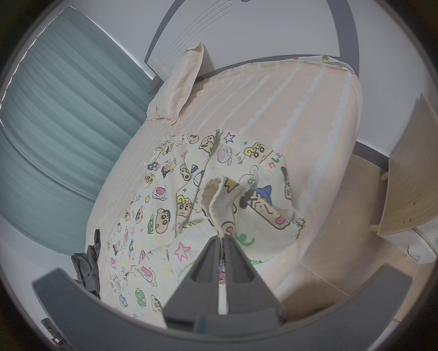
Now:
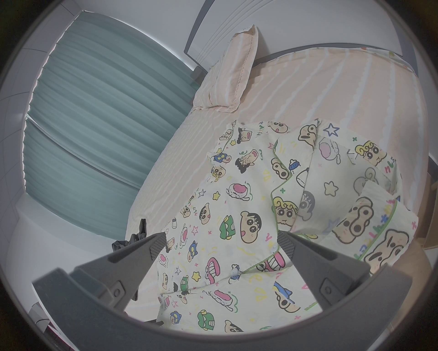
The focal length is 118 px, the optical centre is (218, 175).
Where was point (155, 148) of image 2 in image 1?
[110, 157]
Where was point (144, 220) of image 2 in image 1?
[98, 230]
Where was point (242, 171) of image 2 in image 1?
[164, 177]
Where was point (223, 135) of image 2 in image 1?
[159, 146]
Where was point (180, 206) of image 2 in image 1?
[123, 211]
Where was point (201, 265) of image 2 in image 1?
[136, 258]
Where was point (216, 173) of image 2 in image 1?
[149, 180]
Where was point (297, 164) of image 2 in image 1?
[196, 168]
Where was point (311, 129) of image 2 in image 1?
[209, 138]
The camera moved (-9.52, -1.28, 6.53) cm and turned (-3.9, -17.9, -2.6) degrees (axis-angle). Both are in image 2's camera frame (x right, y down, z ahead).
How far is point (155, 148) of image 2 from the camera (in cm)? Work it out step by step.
Match in image 1: (110, 157)
Lens distortion: too large to triangulate
Depth by eye ≈ 143.7 cm
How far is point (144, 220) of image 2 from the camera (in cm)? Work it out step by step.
Match in image 1: (98, 230)
Lens distortion: too large to triangulate
Depth by eye ≈ 61.4 cm
